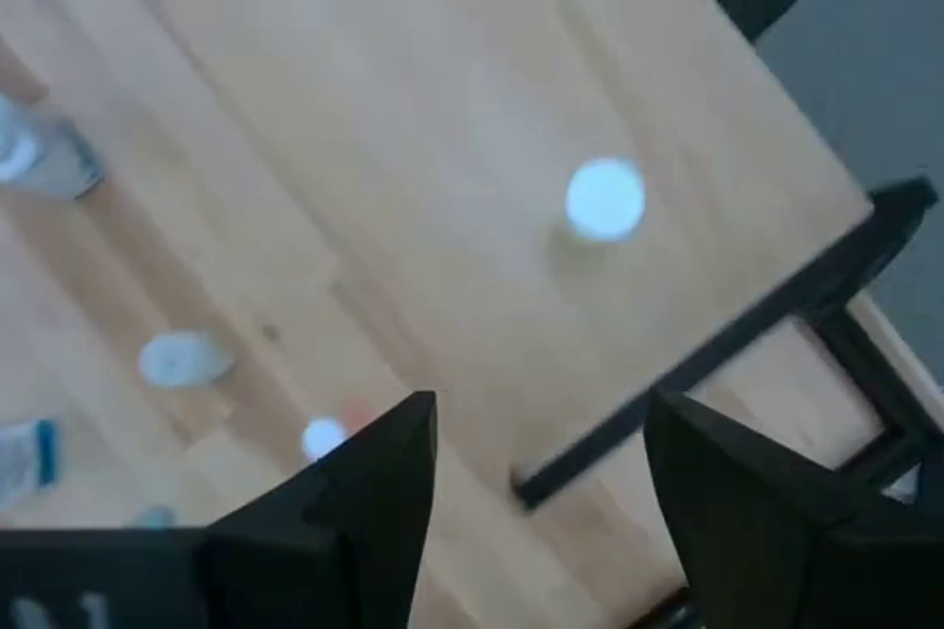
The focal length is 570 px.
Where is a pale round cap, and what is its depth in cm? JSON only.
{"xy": [605, 200], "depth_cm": 18.6}
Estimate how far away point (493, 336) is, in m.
0.251
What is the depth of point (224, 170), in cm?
40.0
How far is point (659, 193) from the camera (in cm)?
24.6
